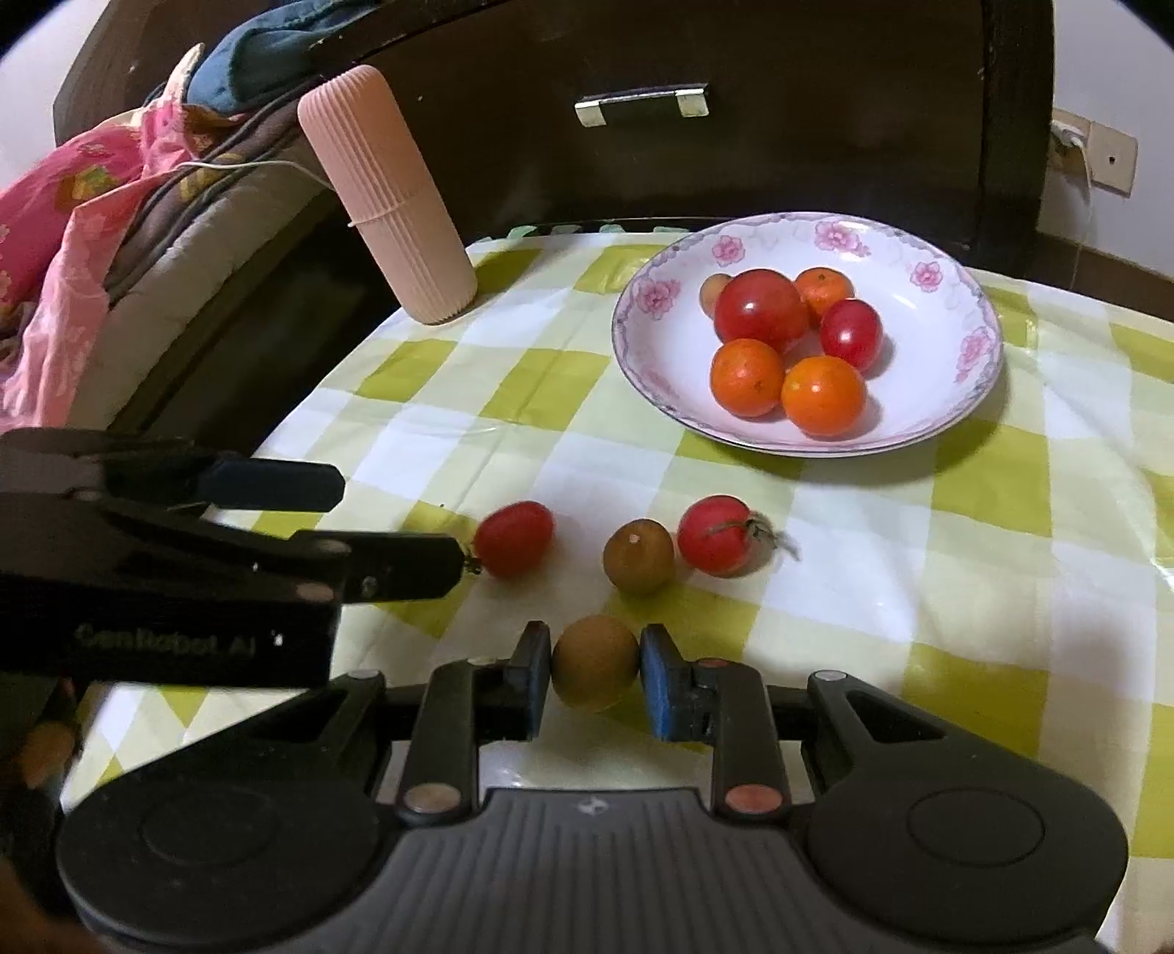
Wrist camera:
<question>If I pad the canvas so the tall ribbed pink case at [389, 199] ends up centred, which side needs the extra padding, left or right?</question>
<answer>left</answer>
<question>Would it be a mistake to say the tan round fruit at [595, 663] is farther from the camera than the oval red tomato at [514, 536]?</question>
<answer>yes</answer>
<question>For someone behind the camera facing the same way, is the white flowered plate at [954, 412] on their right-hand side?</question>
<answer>yes</answer>
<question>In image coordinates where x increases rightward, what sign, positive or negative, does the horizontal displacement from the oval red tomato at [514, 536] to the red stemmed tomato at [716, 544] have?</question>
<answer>positive</answer>
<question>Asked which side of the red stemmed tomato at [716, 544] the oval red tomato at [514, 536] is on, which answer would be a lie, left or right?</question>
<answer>right</answer>
